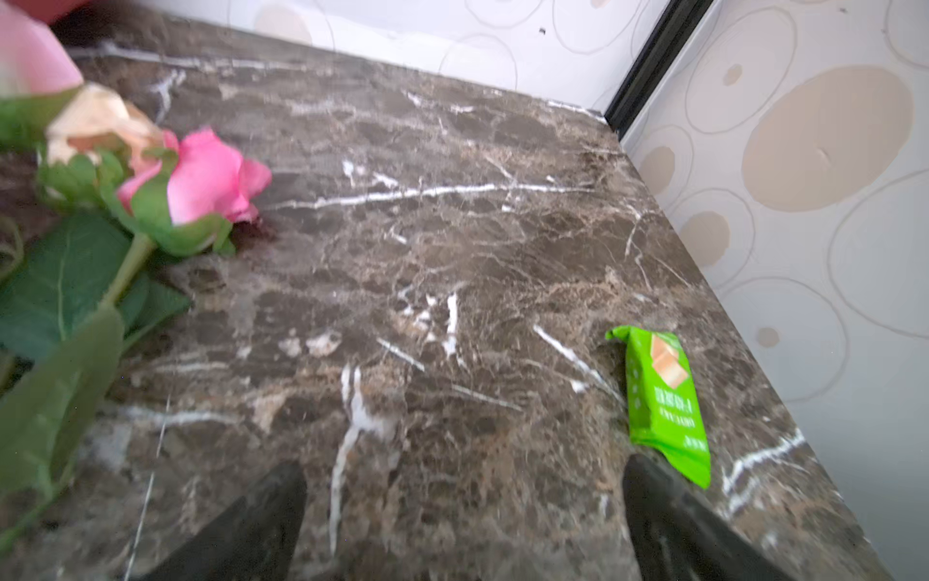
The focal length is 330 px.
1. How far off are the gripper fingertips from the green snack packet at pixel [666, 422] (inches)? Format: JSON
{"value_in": 5.1}
